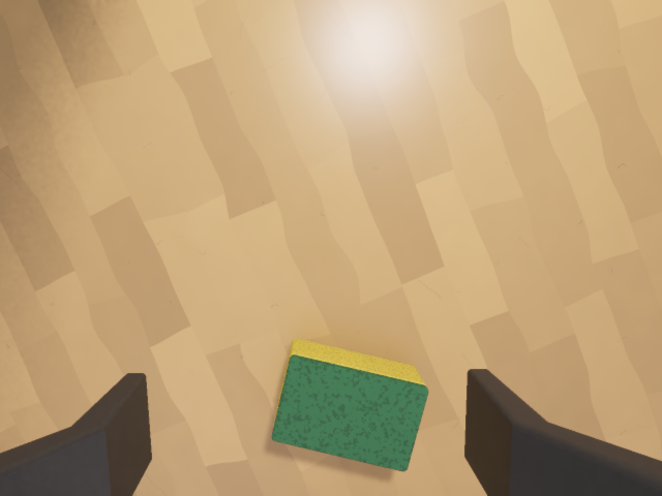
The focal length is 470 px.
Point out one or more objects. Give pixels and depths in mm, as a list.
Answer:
- sponge (350, 405): 303 mm

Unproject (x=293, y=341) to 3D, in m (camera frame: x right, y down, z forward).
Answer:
(-0.027, 0.066, 0.330)

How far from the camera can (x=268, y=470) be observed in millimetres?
349

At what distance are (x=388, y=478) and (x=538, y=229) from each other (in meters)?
0.21

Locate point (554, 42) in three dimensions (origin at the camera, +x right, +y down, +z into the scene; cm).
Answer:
(14.4, -13.3, 32.1)

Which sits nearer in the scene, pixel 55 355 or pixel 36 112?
pixel 36 112

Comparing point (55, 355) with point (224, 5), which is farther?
point (55, 355)

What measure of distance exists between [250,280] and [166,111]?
0.428ft

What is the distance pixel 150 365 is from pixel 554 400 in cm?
29.1

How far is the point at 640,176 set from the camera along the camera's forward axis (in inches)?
13.15

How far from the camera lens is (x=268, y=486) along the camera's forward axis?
35.1cm

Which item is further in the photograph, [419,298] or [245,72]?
[419,298]

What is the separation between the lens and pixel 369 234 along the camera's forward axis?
33.1 centimetres

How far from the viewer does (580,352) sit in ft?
1.14

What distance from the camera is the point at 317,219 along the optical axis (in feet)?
1.08

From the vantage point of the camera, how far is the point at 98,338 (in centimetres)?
33.2

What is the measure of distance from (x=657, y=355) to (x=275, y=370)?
26.5 cm

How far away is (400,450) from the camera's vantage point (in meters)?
0.31
